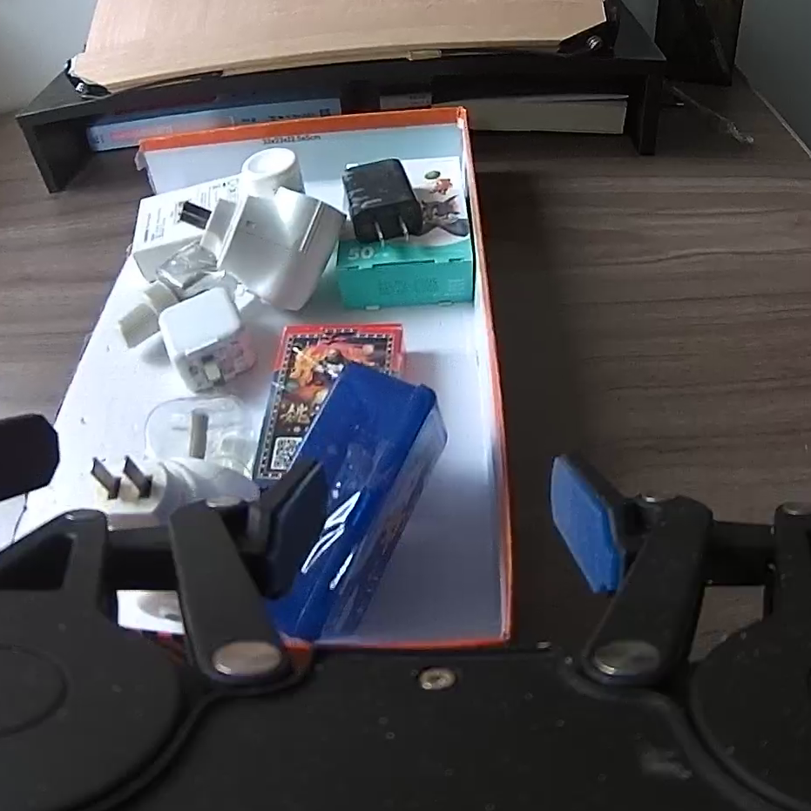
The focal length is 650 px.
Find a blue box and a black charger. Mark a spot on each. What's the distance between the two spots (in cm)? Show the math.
Blue box: at (373, 471), depth ≈ 19.0 cm
Black charger: at (381, 201), depth ≈ 32.3 cm
Gap in the image plane ≈ 10.4 cm
Depth gap = 32.3 - 19.0 = 13.3 cm
Straight-line distance = √(gap in the image plane² + depth gap²) = √(10.4² + 13.3²) = 16.9 cm
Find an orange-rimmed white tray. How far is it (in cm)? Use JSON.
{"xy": [480, 315], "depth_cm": 29.0}
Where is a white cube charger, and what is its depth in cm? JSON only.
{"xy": [203, 336], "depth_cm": 29.7}
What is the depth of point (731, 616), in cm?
21.4
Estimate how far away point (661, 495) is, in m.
0.256
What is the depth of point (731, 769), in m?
0.040
